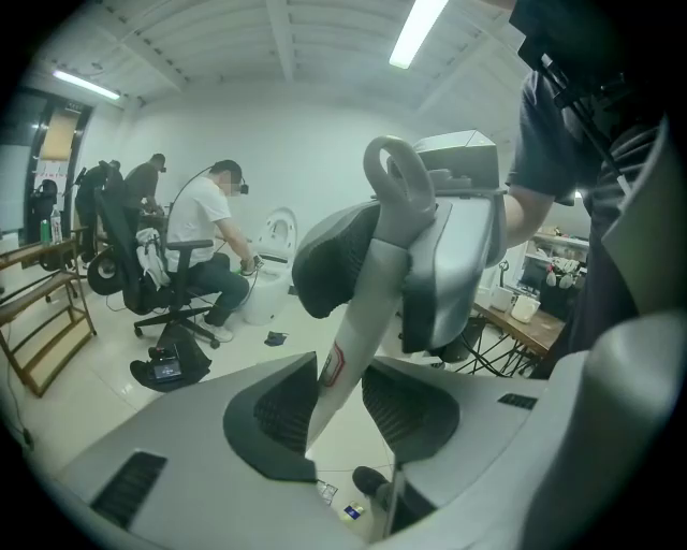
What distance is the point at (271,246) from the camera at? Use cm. 151.7
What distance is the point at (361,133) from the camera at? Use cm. 158.3
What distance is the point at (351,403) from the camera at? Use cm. 84.0
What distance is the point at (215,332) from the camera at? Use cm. 96.4
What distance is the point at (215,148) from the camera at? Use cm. 145.5
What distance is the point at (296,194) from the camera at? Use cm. 171.8
